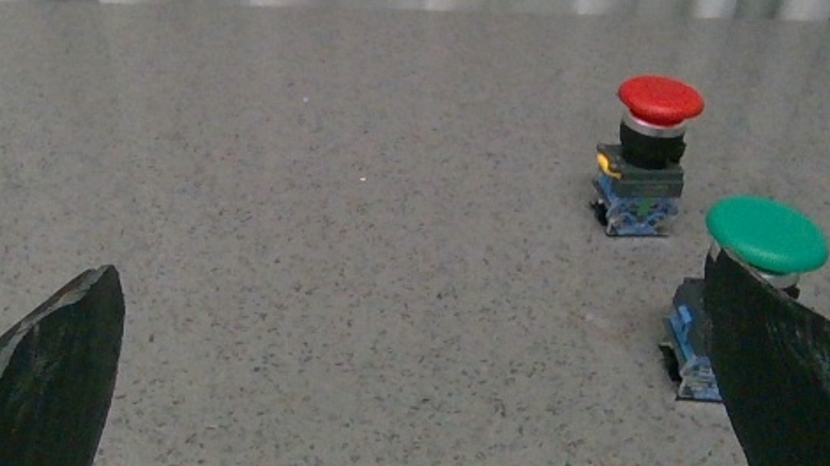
[INFO] range to the green button at pixel column 767, row 233: 24.7 centimetres
[INFO] grip width for the red button at pixel column 661, row 101: 3.7 centimetres
[INFO] direct distance the red button at pixel column 661, row 101–the green button at pixel column 767, row 233: 9.5 centimetres
